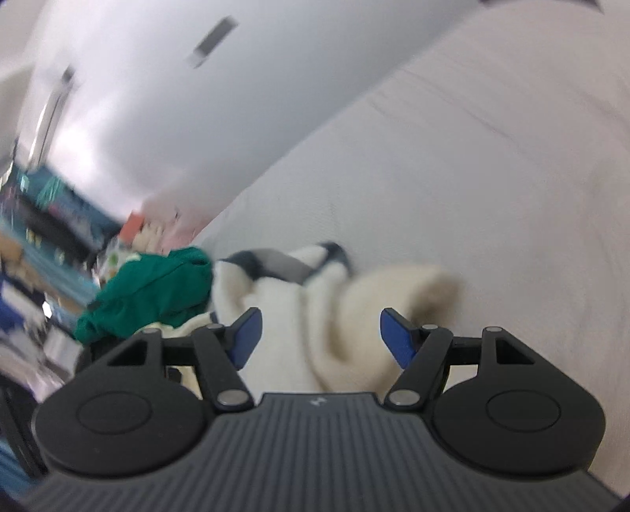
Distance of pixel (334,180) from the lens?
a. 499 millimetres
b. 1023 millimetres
a

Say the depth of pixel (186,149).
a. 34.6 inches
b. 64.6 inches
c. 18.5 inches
b

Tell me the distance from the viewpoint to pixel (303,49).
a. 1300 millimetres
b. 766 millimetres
a

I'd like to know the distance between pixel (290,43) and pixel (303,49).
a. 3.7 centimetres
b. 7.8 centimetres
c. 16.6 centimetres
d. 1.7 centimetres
b

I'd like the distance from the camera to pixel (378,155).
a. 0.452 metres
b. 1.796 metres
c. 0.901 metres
a

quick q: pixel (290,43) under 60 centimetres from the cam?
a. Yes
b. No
b

